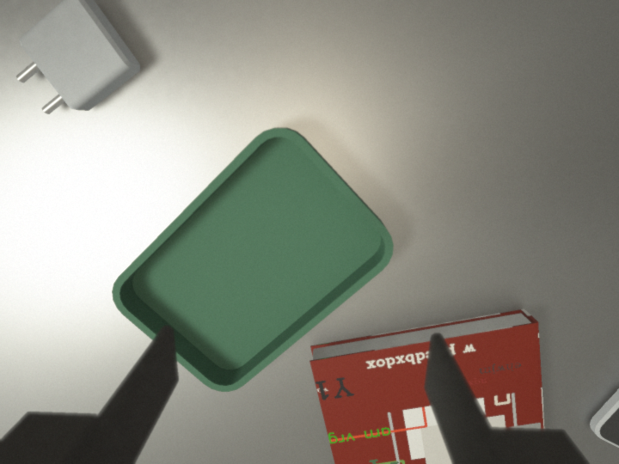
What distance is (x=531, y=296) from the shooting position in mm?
235

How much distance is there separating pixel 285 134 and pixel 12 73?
0.15 metres

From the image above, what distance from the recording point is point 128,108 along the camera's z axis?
0.21m

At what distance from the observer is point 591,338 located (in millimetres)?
242

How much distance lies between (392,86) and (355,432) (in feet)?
0.70

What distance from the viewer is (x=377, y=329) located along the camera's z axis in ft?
0.80

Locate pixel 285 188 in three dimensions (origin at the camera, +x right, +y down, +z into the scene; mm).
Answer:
(-13, -25, 218)

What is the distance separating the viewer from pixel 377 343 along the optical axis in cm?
23.9

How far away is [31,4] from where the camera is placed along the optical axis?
198mm

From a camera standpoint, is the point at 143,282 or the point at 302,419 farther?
the point at 302,419

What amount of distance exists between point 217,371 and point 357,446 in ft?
0.34

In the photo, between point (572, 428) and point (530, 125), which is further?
point (572, 428)

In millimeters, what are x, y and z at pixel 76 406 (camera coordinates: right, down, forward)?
(-163, 123, 267)

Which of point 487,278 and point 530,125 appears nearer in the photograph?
point 530,125

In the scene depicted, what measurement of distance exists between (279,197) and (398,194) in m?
0.07

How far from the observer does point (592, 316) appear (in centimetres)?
23.8

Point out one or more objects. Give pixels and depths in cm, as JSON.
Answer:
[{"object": "tray", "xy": [254, 260], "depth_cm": 23.0}, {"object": "plug", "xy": [77, 55], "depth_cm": 18.8}, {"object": "book", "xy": [394, 397], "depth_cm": 23.8}]

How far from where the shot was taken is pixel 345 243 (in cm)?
22.6
